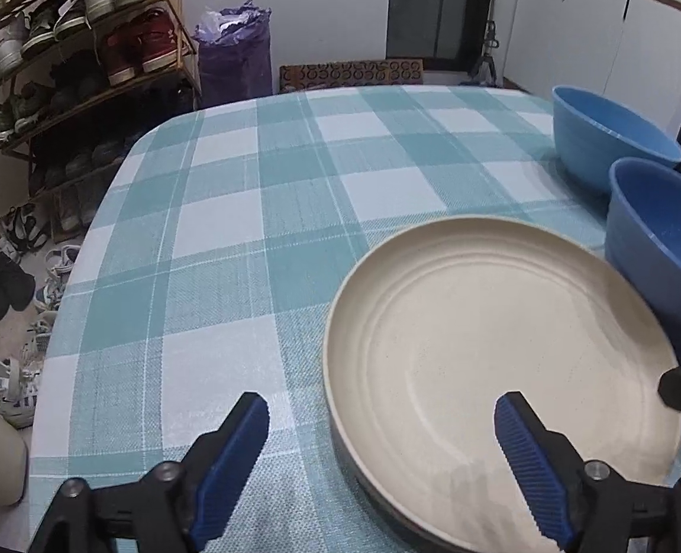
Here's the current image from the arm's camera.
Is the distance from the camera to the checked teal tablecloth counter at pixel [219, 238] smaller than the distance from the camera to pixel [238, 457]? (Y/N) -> N
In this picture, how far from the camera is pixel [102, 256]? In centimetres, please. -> roughly 27.3 centimetres
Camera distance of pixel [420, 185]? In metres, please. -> roughly 0.321 metres
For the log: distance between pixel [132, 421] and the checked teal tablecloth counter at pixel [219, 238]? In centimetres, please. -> roughly 15.5 centimetres
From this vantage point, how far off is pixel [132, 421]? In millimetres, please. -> roughly 175 millimetres
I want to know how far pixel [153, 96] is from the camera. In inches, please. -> roughly 37.6 inches
